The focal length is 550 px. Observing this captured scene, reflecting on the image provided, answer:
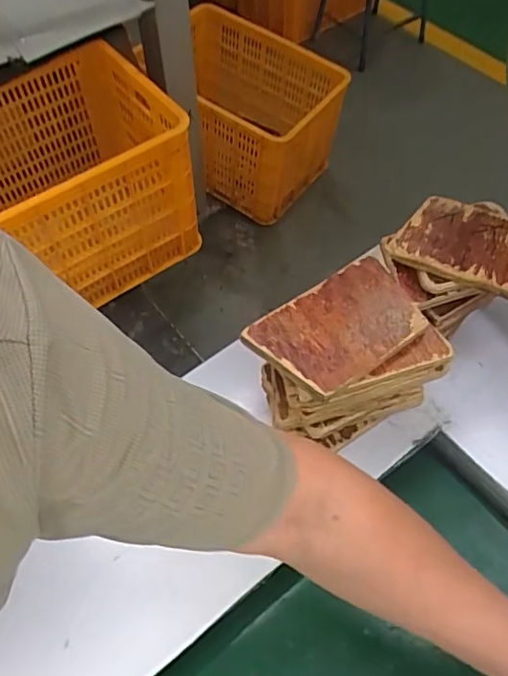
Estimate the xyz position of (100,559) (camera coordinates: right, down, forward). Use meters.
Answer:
(-0.163, 0.235, 0.591)

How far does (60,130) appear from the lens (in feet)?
5.123

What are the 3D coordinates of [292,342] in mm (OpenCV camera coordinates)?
(39, 4, 563)

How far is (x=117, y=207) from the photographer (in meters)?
1.218

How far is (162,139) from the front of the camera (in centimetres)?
115.3

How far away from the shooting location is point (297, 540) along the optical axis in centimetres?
37.1

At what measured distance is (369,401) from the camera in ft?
2.007

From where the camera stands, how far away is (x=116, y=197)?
3.940 feet

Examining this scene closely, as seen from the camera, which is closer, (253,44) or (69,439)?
(69,439)

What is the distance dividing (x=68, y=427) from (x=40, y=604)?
17.86 inches

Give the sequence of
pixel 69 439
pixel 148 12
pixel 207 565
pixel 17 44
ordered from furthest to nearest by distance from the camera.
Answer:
pixel 148 12 > pixel 17 44 > pixel 207 565 > pixel 69 439

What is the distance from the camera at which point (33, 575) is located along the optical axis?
580 millimetres

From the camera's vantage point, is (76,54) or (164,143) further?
(76,54)

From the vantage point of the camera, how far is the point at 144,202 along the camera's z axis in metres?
1.258

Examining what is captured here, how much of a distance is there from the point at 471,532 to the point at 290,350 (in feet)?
1.166

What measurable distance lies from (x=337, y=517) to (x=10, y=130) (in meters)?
1.468

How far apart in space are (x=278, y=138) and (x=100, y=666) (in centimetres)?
157.7

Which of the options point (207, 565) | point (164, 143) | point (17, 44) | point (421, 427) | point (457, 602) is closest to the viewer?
point (457, 602)

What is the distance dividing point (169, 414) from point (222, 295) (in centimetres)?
167.3

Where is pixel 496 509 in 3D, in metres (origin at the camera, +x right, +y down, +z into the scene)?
(0.289, 0.204, 0.670)

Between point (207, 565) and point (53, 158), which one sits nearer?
point (207, 565)

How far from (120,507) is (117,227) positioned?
1100mm

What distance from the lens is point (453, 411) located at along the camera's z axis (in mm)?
701
